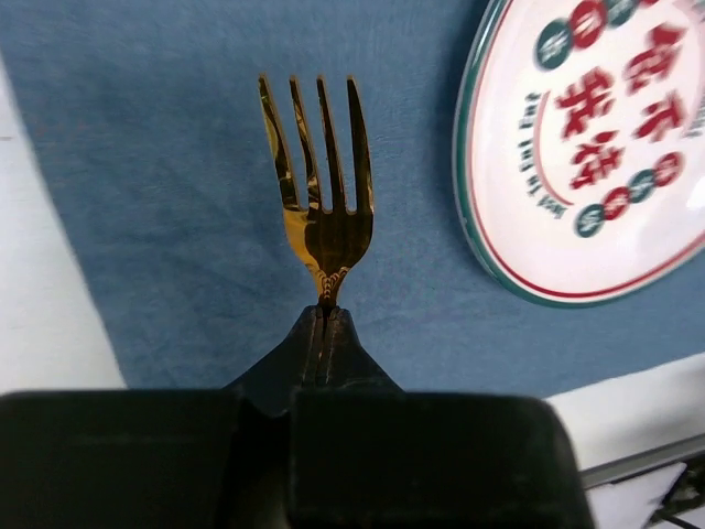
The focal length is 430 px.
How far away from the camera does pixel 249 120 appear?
157mm

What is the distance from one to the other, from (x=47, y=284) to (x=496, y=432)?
184 millimetres

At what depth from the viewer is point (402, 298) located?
0.716ft

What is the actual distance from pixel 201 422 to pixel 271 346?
0.584 ft

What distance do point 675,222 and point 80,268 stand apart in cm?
29.7

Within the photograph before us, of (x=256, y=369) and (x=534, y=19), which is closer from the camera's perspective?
(x=256, y=369)

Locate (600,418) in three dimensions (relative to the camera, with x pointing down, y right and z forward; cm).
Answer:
(11.7, 20.2, 33.7)

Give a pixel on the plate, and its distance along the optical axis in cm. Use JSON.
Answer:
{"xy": [583, 164], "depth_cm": 21.0}

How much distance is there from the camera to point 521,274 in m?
0.213

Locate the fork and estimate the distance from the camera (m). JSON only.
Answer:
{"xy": [331, 234], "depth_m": 0.129}

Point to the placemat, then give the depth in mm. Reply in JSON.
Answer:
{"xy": [165, 164], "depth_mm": 156}

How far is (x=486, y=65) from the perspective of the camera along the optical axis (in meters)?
0.161

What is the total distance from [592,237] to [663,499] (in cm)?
38.6

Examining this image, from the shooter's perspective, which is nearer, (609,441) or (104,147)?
(104,147)

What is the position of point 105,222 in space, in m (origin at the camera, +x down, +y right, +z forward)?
(-0.017, -0.088, 0.159)

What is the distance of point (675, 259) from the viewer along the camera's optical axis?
0.784 ft

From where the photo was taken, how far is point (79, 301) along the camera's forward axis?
6.79 inches

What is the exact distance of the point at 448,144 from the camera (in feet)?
0.609

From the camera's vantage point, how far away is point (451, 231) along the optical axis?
0.208m

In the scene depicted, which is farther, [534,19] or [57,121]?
[534,19]
